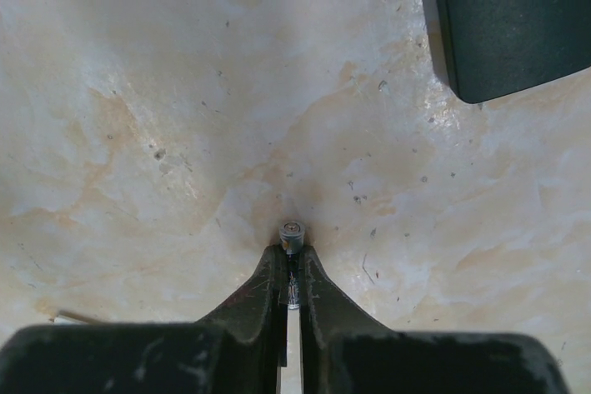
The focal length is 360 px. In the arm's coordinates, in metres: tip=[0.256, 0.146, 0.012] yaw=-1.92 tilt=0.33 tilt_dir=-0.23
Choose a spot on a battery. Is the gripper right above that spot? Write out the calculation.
Battery: at (291, 234)
Going straight down, the gripper lands at: (293, 250)
Error right in the picture ≈ 0.000 m
Error up in the picture ≈ 0.013 m
Picture right, in the arm's axes = (cos(yaw), sin(yaw)) = (cos(-1.92), sin(-1.92)) = (-0.342, -0.940)
Picture up, in the arm's axes = (-sin(yaw), cos(yaw)) = (0.940, -0.342)
Move = error right × picture right + error up × picture up = 0.000 × (-0.342, -0.940) + 0.013 × (0.940, -0.342) = (0.012, -0.004) m
Target = tip + move = (0.256, 0.146) + (0.012, -0.004) = (0.268, 0.142) m
Length of the move = √(0.012² + (-0.004)²) = 0.013 m
Lined up (within 0.02 m)? 0.013 < 0.02, so yes
